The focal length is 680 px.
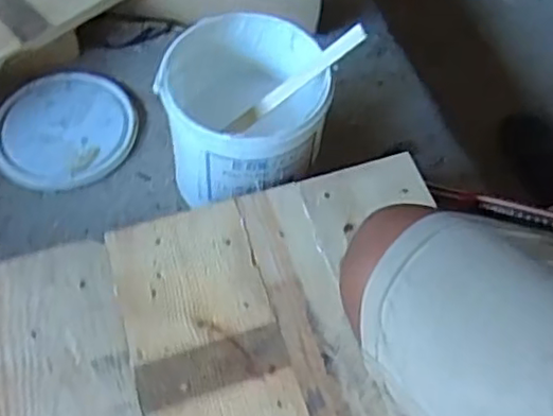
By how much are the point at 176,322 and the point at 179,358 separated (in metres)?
0.034

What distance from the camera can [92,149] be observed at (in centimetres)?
89.5

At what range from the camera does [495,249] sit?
0.509m

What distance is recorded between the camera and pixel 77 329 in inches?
25.10

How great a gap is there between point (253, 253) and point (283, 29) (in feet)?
0.907

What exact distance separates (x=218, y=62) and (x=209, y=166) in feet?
0.538

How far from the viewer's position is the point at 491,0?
1.496m

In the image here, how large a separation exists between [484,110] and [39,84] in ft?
2.640

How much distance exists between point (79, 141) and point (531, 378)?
64.6cm

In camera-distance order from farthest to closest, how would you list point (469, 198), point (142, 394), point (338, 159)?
point (338, 159), point (469, 198), point (142, 394)

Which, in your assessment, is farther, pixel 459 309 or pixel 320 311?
pixel 320 311

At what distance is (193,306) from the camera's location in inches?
25.79

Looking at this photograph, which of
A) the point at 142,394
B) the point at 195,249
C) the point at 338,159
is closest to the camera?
the point at 142,394

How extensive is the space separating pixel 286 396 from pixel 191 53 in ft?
1.380

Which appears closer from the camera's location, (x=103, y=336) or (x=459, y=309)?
(x=459, y=309)

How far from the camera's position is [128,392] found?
613 millimetres

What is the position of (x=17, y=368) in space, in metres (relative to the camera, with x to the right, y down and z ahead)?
(-0.222, 0.136, 0.617)

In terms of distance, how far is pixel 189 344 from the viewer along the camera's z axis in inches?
25.15

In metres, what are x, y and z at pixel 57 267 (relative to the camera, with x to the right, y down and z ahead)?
(-0.207, 0.055, 0.669)

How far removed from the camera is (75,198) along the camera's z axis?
2.852ft

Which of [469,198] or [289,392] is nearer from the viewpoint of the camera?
[289,392]

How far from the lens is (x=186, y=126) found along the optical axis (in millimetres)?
709

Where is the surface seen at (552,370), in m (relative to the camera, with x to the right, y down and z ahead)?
(0.177, 0.103, 0.445)
